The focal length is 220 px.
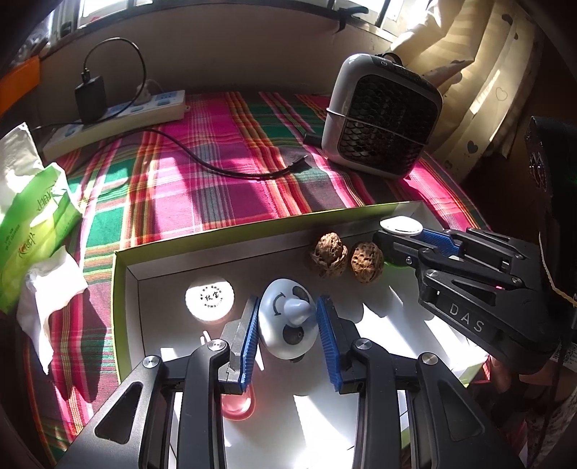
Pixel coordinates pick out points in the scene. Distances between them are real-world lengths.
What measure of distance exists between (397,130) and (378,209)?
103 millimetres

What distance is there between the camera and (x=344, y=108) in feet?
0.584

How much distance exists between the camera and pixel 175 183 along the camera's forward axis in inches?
6.94

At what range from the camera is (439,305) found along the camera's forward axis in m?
0.085

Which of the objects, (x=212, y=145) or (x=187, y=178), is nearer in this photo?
(x=187, y=178)

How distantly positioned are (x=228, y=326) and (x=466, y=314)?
0.107m

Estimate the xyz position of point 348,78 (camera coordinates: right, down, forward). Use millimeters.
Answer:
(55, -154, 156)

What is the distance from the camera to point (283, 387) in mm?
107

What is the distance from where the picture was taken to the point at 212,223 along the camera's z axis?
161mm

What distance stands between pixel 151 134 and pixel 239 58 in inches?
10.60

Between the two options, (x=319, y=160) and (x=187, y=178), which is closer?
(x=187, y=178)

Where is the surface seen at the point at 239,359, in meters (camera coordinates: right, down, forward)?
(-0.018, 0.042, 0.073)

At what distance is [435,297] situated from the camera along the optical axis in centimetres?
8.8

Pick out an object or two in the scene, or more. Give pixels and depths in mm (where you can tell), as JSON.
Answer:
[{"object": "white-capped pink jar", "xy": [210, 298], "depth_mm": 110}, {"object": "knob", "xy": [291, 318], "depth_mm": 106}, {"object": "black cable", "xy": [238, 174]}, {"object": "white cap", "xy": [402, 226], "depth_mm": 147}, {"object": "power strip", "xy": [119, 117], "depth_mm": 202}, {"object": "green tissue pack", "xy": [29, 220]}]

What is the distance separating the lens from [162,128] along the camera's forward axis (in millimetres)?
228

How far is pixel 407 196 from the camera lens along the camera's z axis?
0.236m

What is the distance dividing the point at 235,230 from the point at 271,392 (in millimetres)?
94

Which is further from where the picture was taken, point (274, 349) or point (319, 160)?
point (319, 160)
